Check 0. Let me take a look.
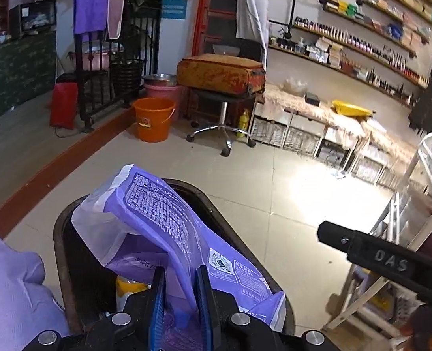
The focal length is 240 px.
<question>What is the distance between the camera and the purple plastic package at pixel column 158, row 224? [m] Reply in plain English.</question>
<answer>Close to 0.106 meters.</answer>
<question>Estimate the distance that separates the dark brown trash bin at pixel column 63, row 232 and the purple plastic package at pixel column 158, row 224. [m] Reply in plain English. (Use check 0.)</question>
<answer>Straight line: 0.208 meters.</answer>
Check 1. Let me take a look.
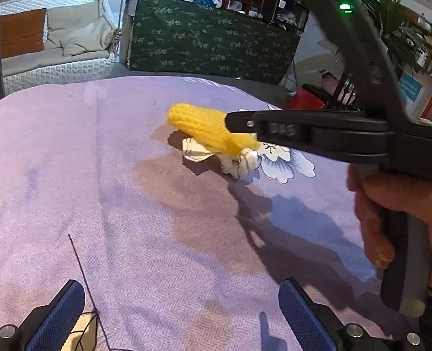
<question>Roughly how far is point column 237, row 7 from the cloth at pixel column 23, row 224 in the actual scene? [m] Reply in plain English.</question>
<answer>They're about 2.896 meters apart.</answer>
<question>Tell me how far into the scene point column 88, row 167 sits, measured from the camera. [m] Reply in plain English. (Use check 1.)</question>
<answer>Roughly 0.203 meters.</answer>
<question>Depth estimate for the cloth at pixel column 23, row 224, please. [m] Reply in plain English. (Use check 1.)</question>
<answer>The cloth at pixel column 23, row 224 sits about 0.139 meters away.</answer>
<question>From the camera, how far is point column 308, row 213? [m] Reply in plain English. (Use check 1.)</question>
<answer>Looks like 0.252 meters.</answer>
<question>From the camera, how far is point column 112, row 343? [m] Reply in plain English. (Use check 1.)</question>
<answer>Looks like 0.102 meters.</answer>
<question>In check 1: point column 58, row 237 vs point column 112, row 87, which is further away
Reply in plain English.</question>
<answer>point column 112, row 87</answer>
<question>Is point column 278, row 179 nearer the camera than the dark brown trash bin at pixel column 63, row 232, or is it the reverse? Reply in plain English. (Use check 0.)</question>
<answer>It looks like the dark brown trash bin at pixel column 63, row 232 is nearer.</answer>
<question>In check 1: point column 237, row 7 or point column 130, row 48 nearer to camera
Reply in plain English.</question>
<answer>That's point column 130, row 48.</answer>
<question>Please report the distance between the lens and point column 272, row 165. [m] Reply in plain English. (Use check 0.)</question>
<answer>About 1.638 meters.</answer>
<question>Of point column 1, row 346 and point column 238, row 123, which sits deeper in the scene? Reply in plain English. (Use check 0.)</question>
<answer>That would be point column 238, row 123.</answer>
